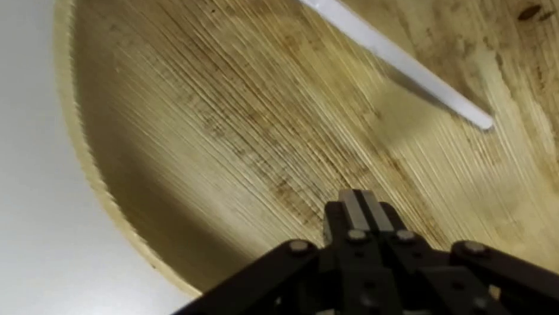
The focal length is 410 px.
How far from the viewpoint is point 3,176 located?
0.205 metres

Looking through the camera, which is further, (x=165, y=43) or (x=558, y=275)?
(x=165, y=43)

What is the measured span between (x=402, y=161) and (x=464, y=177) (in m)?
0.031

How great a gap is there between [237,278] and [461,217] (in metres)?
0.143

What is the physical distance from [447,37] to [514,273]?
0.364 ft

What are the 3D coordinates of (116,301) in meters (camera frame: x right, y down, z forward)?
(-0.091, 0.080, 0.224)

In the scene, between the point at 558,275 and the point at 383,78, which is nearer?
the point at 558,275

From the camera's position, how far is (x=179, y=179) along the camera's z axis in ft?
0.664

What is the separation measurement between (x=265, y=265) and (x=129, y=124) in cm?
11.4

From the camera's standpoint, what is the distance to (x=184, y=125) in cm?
19.4

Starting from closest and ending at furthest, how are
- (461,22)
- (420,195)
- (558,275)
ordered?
(558,275) < (461,22) < (420,195)

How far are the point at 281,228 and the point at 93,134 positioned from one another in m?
0.100

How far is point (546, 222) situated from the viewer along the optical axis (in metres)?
0.204

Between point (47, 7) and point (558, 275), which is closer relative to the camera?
point (558, 275)

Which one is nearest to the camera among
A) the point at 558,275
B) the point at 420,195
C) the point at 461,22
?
the point at 558,275

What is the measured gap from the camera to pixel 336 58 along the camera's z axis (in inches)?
7.22

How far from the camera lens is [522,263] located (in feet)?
0.363

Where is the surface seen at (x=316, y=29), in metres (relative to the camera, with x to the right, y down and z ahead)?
(0.016, -0.056, 0.180)

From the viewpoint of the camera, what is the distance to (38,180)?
8.07 inches

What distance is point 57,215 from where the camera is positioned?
0.210m

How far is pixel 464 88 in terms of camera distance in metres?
0.186

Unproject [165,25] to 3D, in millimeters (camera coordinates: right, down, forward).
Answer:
(-50, -58, 181)

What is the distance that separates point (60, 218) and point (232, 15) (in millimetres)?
136
